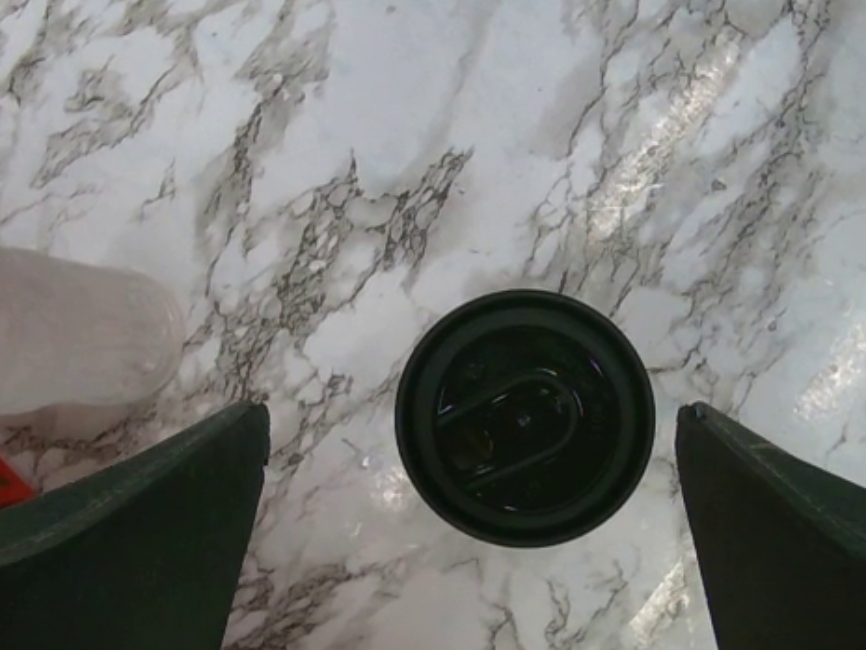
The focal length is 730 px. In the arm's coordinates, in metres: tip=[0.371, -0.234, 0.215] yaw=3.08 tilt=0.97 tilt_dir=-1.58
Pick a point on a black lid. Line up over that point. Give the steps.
Black lid: at (526, 395)
Where the gripper would land: (500, 409)
Error right in the picture: about 0.009 m
Error up in the picture: about 0.005 m
Picture right, in the arm's axes = (cos(yaw), sin(yaw)) = (cos(3.08), sin(3.08)) = (-0.998, 0.062)
Picture up, in the arm's axes = (-sin(yaw), cos(yaw)) = (-0.062, -0.998)
Move = error right * picture right + error up * picture up = 0.009 * (-0.998, 0.062) + 0.005 * (-0.062, -0.998) = (-0.009, -0.004) m
New position = tip + move = (0.371, -0.234) + (-0.009, -0.004) = (0.362, -0.238) m
Length of the move = sqrt((-0.009)^2 + (-0.004)^2) = 0.010 m
Lined up before moving (within 0.02 m)? 0.010 < 0.02, so yes
